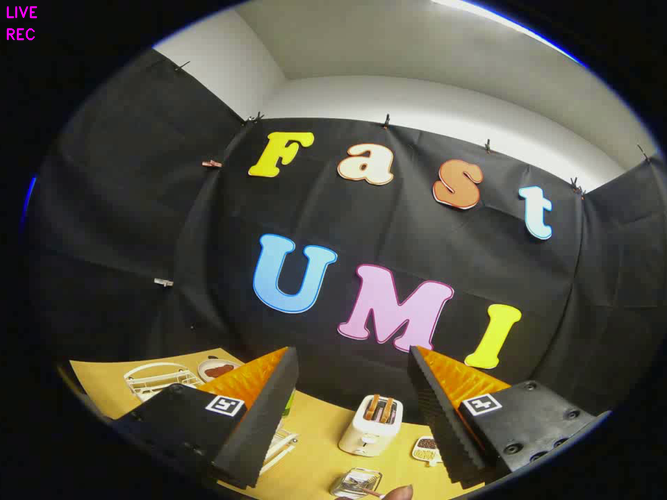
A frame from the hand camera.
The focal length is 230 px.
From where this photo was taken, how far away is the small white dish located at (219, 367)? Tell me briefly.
That's 63.2 cm.
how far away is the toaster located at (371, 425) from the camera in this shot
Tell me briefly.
Looks like 36.9 cm.
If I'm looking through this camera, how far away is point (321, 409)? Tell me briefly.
Close to 57.3 cm.
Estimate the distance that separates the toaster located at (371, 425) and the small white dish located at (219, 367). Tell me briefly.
Looks like 56.1 cm.
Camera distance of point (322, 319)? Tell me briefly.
Approximately 75.1 cm.
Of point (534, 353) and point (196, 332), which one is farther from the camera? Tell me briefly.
Probably point (196, 332).
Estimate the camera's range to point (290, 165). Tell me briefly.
It's about 96.8 cm away.
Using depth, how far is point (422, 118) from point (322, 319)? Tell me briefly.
approx 117.6 cm
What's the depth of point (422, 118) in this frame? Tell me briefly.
91.7 cm from the camera.
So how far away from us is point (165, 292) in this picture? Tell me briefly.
Its depth is about 84.6 cm.
